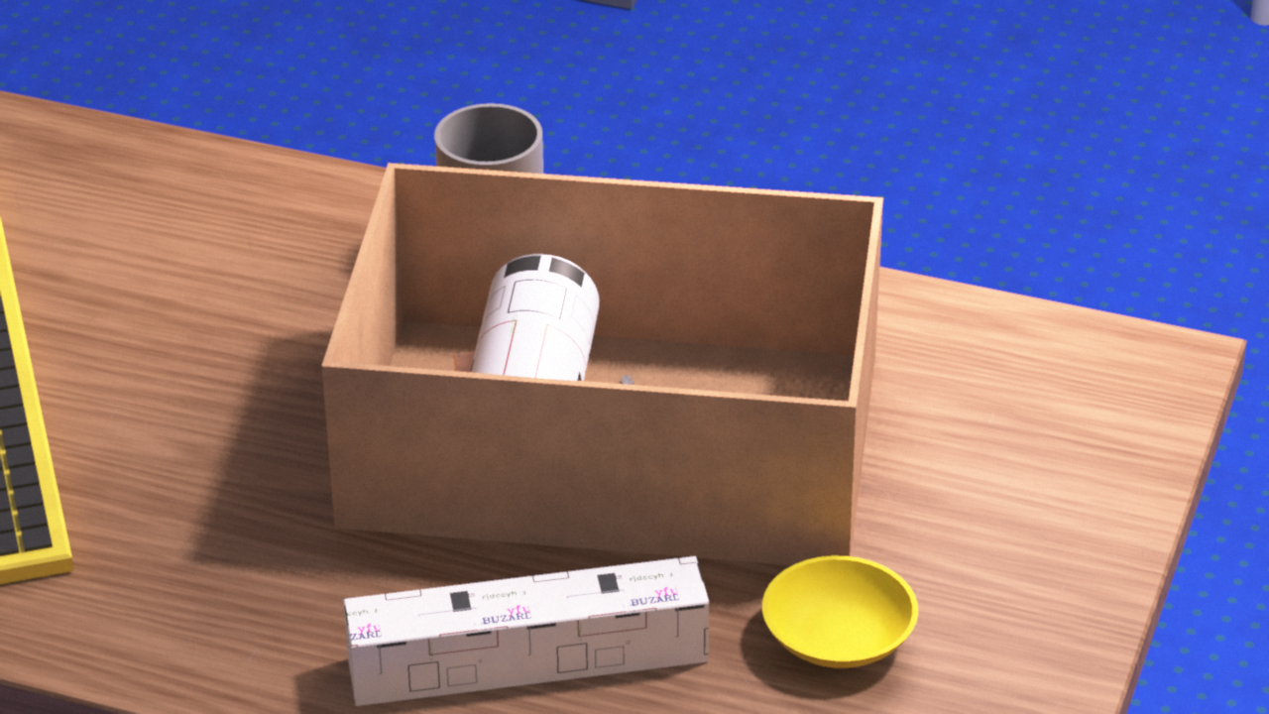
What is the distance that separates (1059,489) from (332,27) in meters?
1.830

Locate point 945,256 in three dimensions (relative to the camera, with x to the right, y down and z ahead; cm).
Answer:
(30.5, -9.9, 336.5)

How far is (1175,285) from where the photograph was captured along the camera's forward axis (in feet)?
10.910

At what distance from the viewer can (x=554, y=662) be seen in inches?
74.11

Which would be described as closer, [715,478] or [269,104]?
[715,478]

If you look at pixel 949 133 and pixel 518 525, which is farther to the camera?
pixel 949 133

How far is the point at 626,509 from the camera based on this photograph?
77.02 inches

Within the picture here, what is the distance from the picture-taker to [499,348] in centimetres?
198.6

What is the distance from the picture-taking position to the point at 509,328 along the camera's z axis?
78.61 inches

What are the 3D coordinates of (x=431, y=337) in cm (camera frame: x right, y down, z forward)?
(-12.6, -1.2, 213.2)

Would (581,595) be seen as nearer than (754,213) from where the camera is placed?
Yes

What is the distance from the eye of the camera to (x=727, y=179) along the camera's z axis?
11.383ft

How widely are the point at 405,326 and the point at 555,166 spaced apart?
1.363 meters

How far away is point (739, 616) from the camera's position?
193.2cm

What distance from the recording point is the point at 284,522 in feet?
6.558

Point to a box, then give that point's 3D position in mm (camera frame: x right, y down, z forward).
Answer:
(526, 631), at (-59, 149, 1864)

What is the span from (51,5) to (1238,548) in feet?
4.852

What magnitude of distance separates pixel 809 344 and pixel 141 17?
5.791ft
